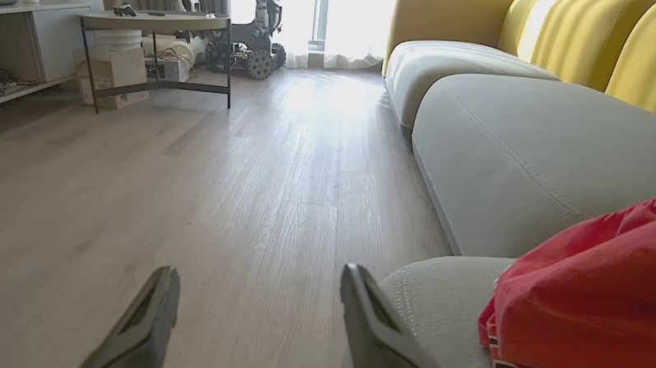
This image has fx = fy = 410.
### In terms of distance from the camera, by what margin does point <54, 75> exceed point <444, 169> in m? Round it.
0.79

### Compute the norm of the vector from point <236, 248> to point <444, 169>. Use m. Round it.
0.60

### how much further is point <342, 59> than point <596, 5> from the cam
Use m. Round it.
2.10

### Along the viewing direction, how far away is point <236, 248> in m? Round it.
1.06

